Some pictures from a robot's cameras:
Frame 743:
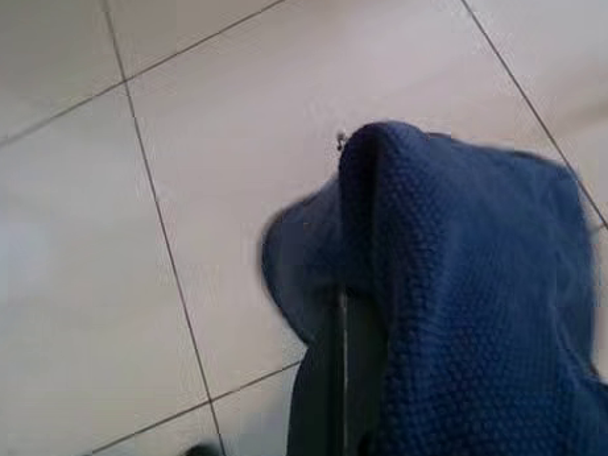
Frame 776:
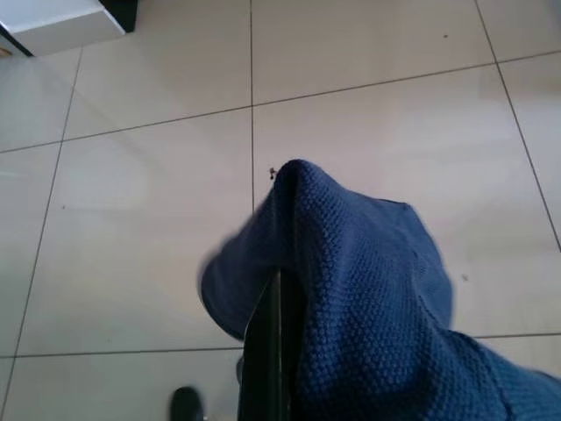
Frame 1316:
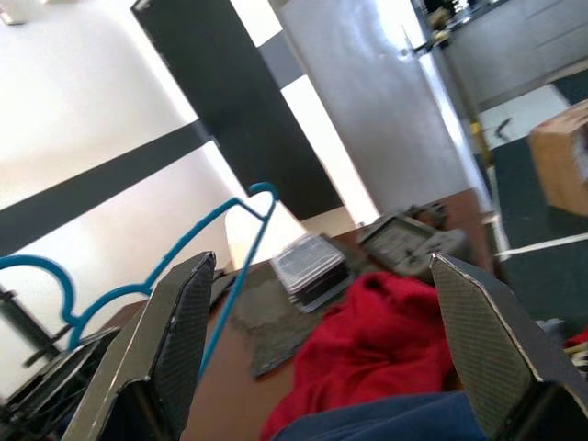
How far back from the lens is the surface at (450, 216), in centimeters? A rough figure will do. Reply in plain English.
Around 57 cm.
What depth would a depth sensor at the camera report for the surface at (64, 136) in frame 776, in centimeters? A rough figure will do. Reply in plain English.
Maybe 104 cm.
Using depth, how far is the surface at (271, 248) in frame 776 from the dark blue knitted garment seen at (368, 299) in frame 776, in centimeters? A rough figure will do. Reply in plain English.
Approximately 3 cm.
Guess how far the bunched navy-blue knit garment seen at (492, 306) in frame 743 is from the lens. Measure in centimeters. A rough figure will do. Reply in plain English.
Close to 7 cm.
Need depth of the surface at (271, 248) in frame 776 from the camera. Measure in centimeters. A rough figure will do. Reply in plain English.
Approximately 10 cm.
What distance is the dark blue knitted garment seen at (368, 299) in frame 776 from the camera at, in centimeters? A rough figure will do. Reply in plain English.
It's about 7 cm away.
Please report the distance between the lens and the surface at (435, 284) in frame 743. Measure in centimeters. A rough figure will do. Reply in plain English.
Its depth is about 7 cm.
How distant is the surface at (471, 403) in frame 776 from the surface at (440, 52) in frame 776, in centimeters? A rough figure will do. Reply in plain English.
94 cm or so.
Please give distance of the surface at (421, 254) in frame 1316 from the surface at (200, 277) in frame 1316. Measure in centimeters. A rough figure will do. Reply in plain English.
About 37 cm apart.
